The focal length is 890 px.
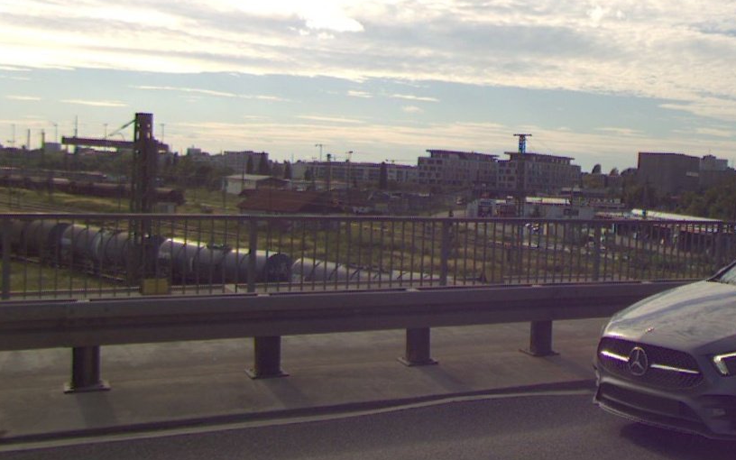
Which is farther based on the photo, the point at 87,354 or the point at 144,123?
the point at 144,123

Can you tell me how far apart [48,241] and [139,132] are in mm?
17961

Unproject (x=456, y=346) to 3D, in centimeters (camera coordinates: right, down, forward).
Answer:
(81, 101, 801)

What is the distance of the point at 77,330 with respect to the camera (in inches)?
257

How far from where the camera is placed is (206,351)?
767cm

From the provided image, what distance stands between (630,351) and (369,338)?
3141 mm

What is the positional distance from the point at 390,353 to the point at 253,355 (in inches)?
47.2

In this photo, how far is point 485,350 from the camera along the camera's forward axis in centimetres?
794

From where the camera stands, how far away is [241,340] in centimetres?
815

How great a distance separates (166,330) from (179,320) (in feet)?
0.35

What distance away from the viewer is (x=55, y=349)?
25.6 feet

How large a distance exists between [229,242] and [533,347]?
11.7ft

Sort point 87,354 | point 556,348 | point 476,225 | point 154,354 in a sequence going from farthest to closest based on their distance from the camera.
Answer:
1. point 476,225
2. point 556,348
3. point 154,354
4. point 87,354

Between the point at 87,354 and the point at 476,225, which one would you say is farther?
the point at 476,225

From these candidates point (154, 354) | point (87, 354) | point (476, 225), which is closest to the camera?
point (87, 354)

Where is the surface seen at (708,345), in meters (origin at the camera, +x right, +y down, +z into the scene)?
(2.06, 0.68, 5.19)

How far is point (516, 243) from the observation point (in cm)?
1127

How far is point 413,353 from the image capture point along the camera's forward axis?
7715 millimetres

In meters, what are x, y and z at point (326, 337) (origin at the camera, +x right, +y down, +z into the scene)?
(-0.35, 0.95, 8.28)

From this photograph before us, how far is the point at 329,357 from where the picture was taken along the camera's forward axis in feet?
25.0

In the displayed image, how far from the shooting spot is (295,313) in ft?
23.2

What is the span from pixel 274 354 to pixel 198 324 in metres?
0.96
